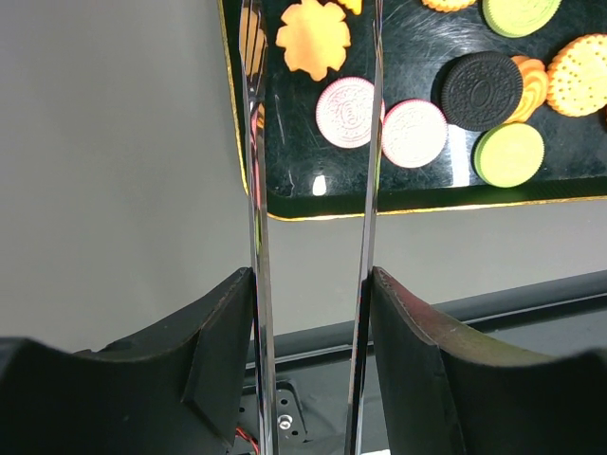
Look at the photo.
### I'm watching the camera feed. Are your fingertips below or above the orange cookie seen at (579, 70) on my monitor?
below

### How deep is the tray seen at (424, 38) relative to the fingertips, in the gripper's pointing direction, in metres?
0.160 metres

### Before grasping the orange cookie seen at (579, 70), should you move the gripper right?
yes

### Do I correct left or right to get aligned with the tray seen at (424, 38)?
right

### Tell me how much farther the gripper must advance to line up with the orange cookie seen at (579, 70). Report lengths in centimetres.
14.3 centimetres

